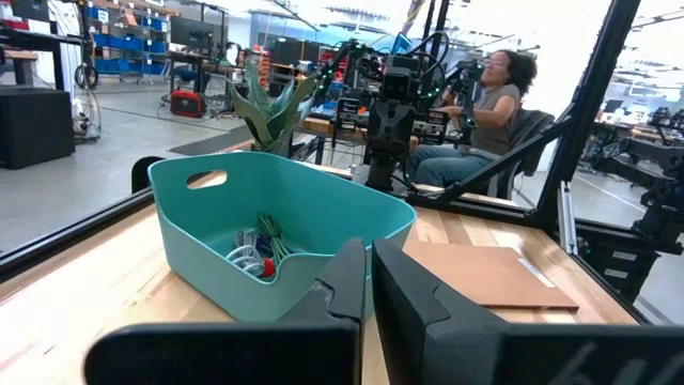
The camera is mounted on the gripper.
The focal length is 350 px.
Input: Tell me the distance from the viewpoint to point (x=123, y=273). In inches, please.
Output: Its depth is about 15.2 in.
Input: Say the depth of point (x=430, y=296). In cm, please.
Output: Close to 6.9 cm.
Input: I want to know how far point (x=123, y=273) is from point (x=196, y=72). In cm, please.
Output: Looks like 535.5 cm.
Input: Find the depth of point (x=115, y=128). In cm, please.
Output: I'd estimate 405.7 cm.
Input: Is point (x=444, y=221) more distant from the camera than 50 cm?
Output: Yes.
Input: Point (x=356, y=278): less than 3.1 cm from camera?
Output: No.
